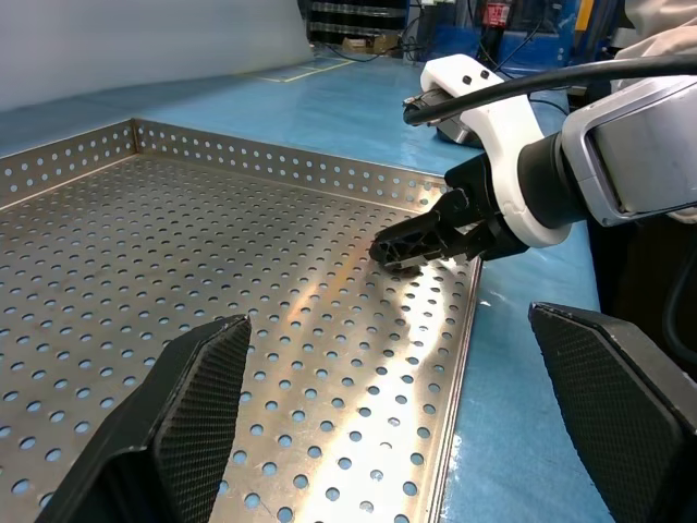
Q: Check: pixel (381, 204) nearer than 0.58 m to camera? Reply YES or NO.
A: YES
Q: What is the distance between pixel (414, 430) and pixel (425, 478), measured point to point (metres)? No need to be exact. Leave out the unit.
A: 0.02
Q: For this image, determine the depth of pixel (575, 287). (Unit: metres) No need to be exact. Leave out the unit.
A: 0.31
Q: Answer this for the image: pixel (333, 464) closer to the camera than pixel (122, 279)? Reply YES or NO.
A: YES
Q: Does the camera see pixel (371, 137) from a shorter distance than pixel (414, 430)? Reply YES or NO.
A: NO
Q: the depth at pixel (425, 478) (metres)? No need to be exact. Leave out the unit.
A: 0.19
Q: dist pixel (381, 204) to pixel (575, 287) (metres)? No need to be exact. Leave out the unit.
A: 0.17
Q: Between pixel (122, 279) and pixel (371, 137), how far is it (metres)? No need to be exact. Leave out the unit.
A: 0.39
